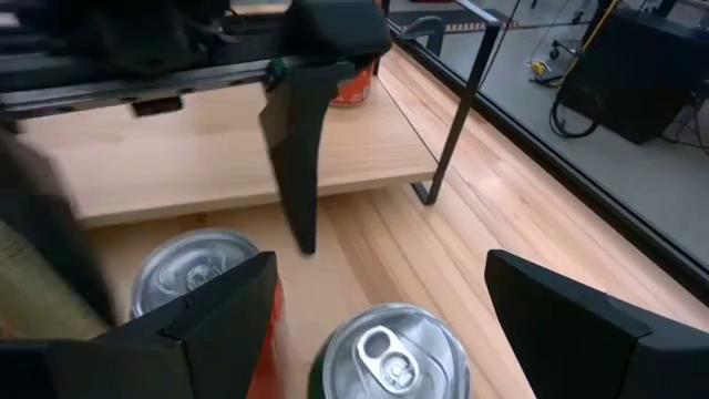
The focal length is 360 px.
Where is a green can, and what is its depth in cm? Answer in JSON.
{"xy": [392, 355], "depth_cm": 12.9}
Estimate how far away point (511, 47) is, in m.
2.924
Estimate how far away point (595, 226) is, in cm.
37.0
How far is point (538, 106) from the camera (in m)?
2.235
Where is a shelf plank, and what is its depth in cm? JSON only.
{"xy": [173, 164], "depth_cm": 31.5}
